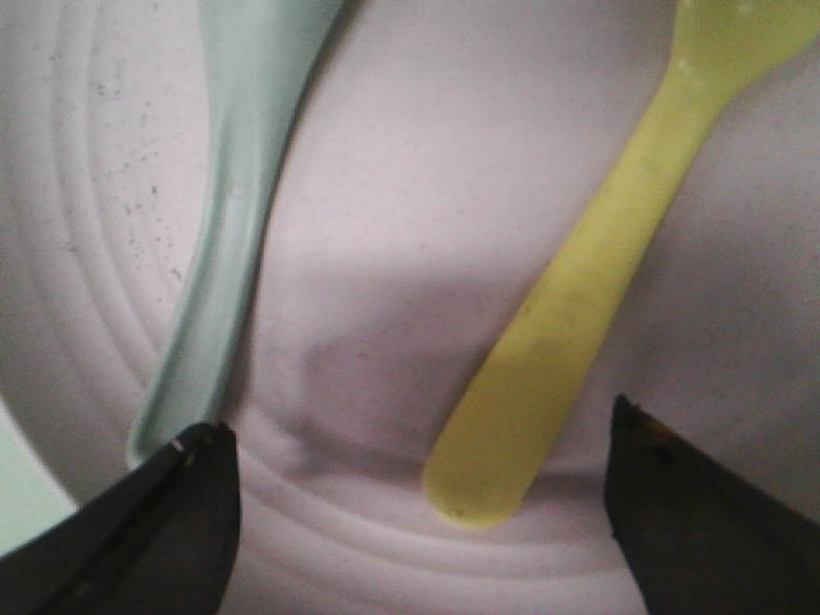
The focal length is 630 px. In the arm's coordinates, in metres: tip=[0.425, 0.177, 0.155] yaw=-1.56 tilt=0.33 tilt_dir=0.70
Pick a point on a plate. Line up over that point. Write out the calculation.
Plate: at (463, 127)
Spot straight below the gripper: (441, 429)
Gap right in the image ≈ 0.006 m
Gap up in the image ≈ 0.064 m
Image right, in the arm's axes = (cos(yaw), sin(yaw)) = (cos(-1.56), sin(-1.56)) = (0.011, -1.000)
Image up, in the arm's axes = (-sin(yaw), cos(yaw)) = (1.000, 0.011)
Move = gap right · image right + gap up · image up = 0.006 · (0.011, -1.000) + 0.064 · (1.000, 0.011) = (0.064, -0.005) m
Goal = tip + move = (0.425, 0.177) + (0.064, -0.005) = (0.489, 0.172) m
Distance to move = √(0.064² + (-0.005)²) = 0.064 m
Lined up before moving (within 0.02 m)? 0.064 ≥ 0.02, so no
